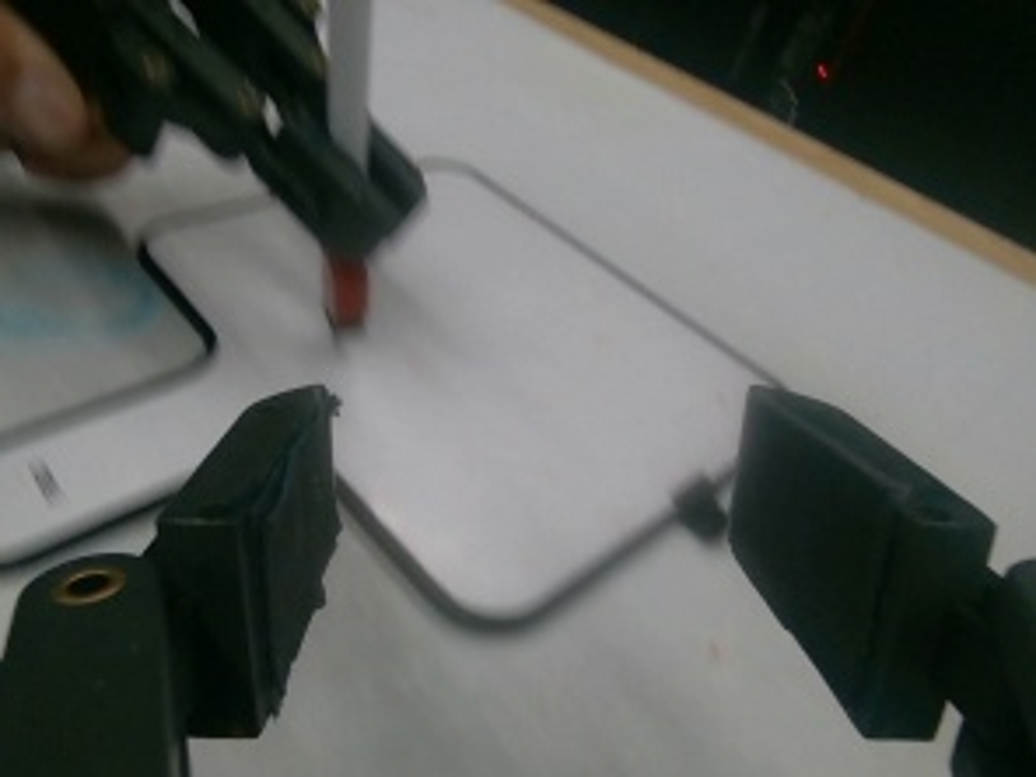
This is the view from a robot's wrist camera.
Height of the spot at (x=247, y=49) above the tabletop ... 7.8 cm
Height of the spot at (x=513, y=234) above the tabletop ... 0.0 cm
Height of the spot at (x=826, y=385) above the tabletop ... 0.0 cm
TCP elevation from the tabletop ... 8.3 cm
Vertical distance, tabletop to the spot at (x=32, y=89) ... 6.5 cm
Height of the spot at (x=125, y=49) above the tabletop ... 8.1 cm
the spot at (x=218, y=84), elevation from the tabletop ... 7.7 cm
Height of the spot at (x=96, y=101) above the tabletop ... 5.8 cm
